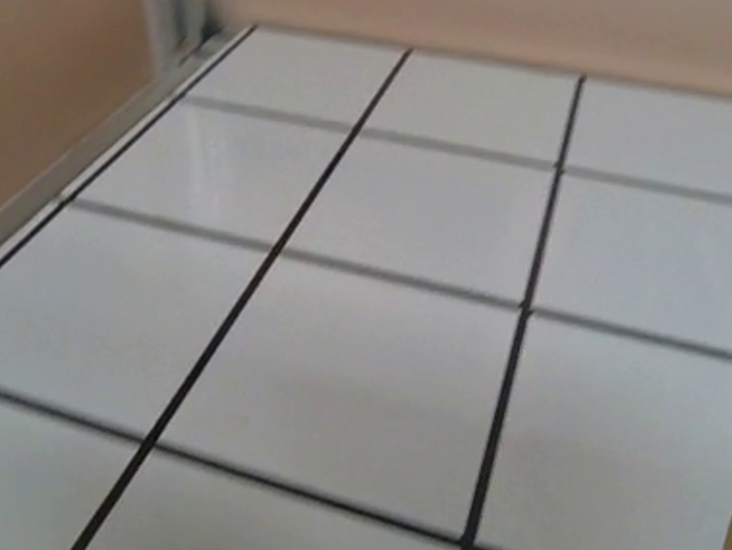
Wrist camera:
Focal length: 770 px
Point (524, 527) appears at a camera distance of 21.8 cm.
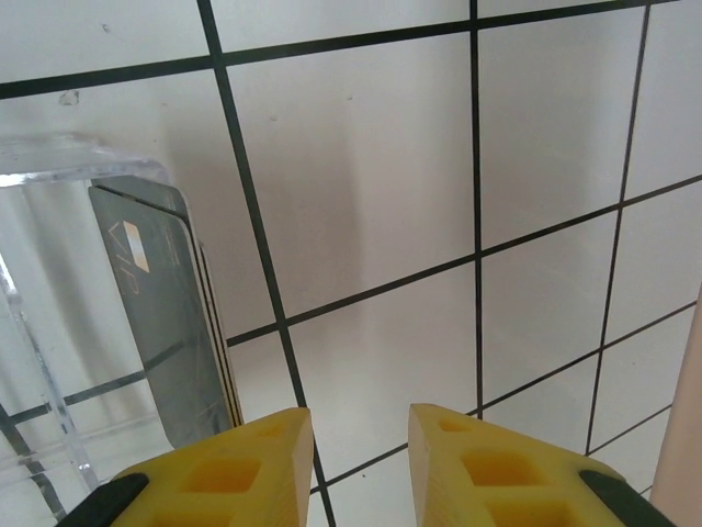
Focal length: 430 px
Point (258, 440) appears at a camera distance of 7.4 cm.
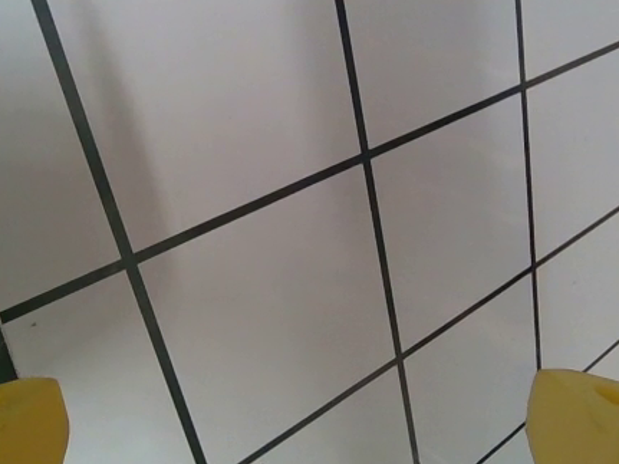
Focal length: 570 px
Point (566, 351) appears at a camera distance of 35.8 cm.
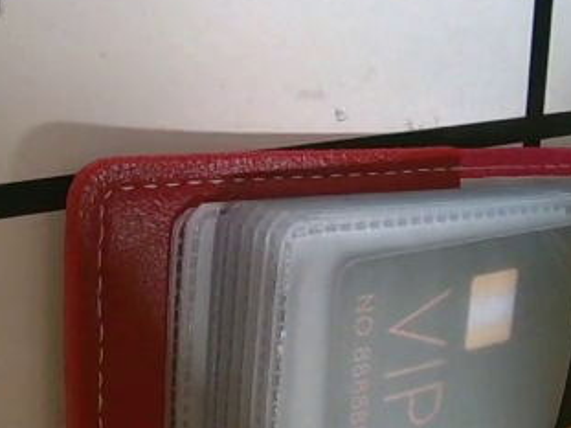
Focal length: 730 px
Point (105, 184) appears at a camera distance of 8.0 cm.
